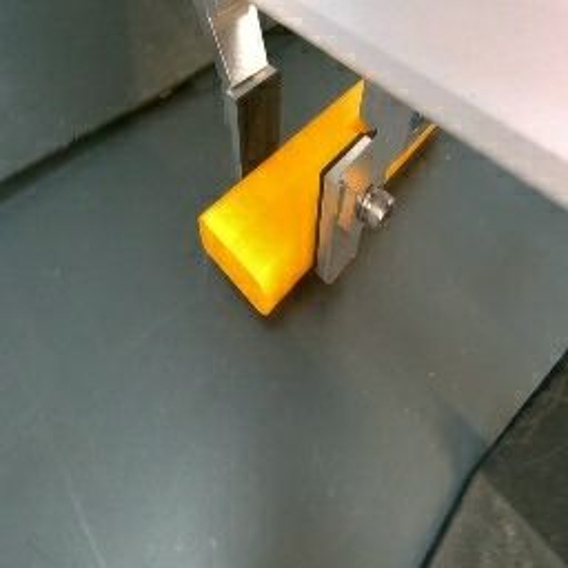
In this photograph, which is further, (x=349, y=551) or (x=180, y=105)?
(x=180, y=105)

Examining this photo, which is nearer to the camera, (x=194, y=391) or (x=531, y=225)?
(x=194, y=391)

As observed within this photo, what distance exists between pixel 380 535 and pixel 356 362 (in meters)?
0.04

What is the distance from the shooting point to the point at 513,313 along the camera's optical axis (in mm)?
147

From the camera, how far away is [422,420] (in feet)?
0.41

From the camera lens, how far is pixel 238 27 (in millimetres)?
127

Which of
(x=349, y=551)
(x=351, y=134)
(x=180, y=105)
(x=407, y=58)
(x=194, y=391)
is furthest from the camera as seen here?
(x=180, y=105)

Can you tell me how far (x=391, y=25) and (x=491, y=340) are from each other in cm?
11.3

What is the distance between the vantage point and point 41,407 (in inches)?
4.93

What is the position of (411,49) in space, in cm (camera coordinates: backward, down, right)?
(-6.6, -3.4, 2.6)

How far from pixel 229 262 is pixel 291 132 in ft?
0.29

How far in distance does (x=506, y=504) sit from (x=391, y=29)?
110mm

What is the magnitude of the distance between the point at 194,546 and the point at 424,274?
123 millimetres

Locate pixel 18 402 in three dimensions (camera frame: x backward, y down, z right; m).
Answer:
(-0.126, 0.033, -0.095)

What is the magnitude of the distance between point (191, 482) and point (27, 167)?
145 millimetres

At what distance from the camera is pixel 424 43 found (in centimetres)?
6.4

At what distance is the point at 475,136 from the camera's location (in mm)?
63

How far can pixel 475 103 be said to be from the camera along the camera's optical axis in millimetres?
60

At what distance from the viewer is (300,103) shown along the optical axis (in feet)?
0.69

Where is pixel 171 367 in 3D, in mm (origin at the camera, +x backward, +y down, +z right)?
(-133, 24, -41)

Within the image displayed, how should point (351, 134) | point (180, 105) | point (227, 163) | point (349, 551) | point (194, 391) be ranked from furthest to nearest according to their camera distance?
point (180, 105), point (227, 163), point (351, 134), point (194, 391), point (349, 551)

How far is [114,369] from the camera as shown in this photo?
0.434 ft

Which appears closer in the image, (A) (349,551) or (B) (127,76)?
(A) (349,551)
